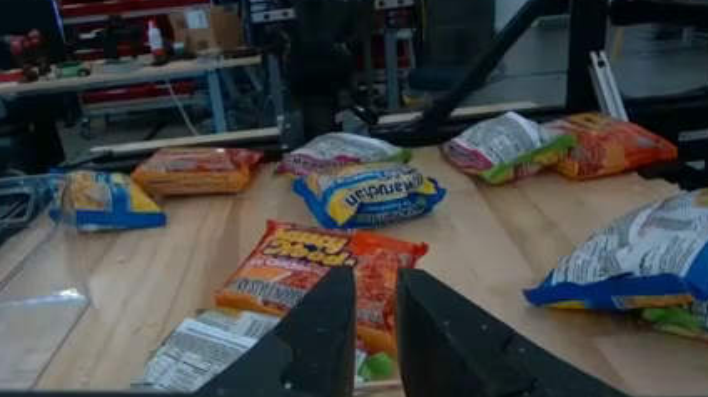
The gap from the gripper tips to the orange-red packet at (x=299, y=252) is around 32.1 centimetres.
To be level with the blue-and-yellow packet at (x=366, y=195), the gripper must still advance 39.9 centimetres.
